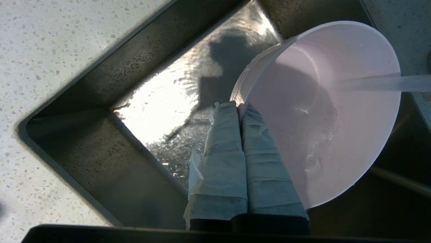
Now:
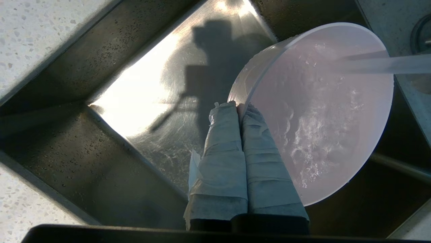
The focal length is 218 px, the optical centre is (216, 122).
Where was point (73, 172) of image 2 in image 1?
[98, 172]
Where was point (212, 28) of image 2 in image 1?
[228, 43]
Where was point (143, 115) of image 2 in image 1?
[162, 123]
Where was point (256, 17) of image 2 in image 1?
[275, 35]
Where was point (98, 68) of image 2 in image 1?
[126, 77]
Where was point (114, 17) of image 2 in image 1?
[147, 32]
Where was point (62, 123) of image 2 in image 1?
[90, 126]
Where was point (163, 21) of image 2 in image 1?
[187, 36]
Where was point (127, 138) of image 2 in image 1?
[145, 144]
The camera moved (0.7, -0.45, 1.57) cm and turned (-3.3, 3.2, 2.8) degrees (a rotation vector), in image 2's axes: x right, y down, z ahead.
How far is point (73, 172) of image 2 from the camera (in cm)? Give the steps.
In image 1: (98, 172)
Lens distortion: small
Corrected for the turn = (98, 172) rotated by (3.3, -3.2, -2.8) degrees = (86, 166)
Disparity in x = 86 - 73 = 13 px
Pixels from centre = 86 - 216 = -130 px
Depth = (focal length × move right - pixels from centre × move ahead) / disparity = (218 × 0.7 - (-130) × 1.57) / 13 = (152.6 - (-204.1)) / 13 = 356.7 / 13 = 27.4 cm
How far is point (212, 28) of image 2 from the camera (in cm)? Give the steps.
In image 1: (228, 43)
Lens distortion: small
Corrected for the turn = (228, 43) rotated by (3.3, -3.2, -2.8) degrees = (212, 28)
Disparity in x = 212 - 212 = 0 px, too small to triangulate
Depth ≈ 43.1 cm
